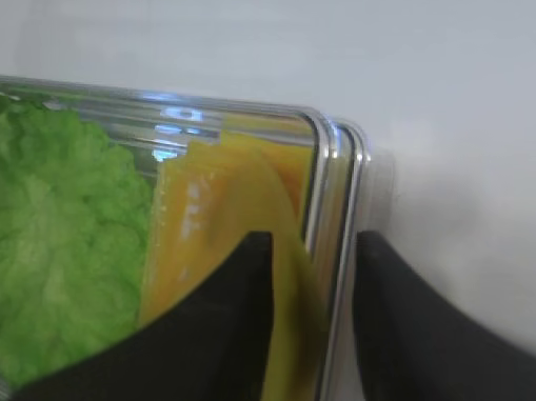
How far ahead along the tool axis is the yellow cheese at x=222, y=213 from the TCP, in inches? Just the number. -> 1.9
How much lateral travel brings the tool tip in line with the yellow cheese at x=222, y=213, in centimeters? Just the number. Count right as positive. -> -3.0
